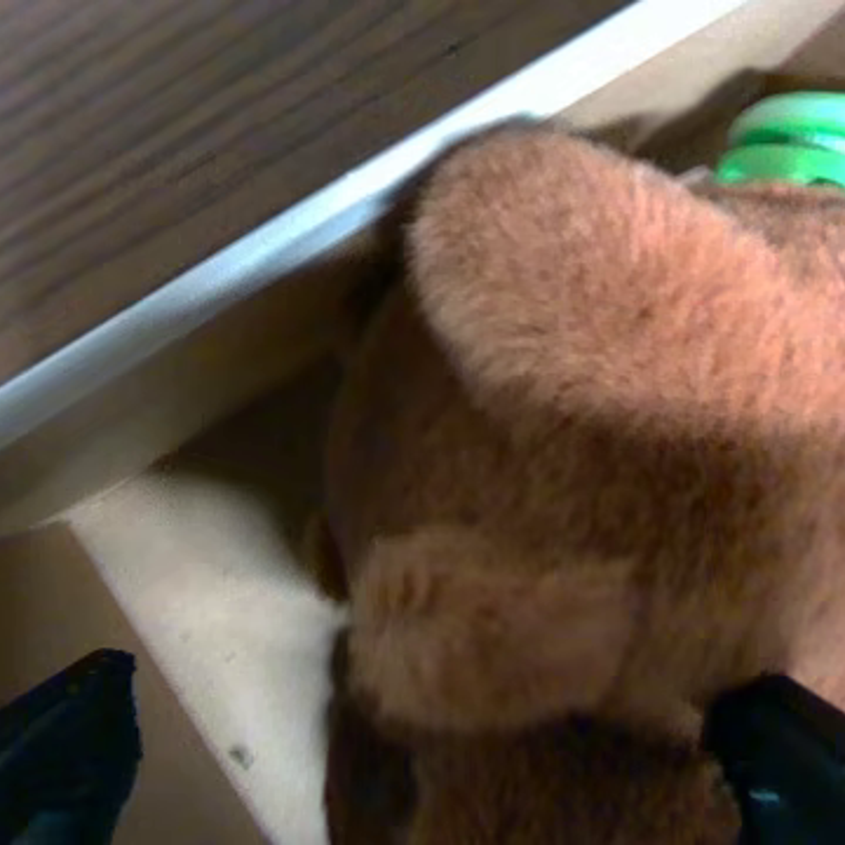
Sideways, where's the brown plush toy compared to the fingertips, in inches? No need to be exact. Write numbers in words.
One inch right.
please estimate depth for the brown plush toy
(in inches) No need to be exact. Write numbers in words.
Three inches.
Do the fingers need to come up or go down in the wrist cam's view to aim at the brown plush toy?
Up.
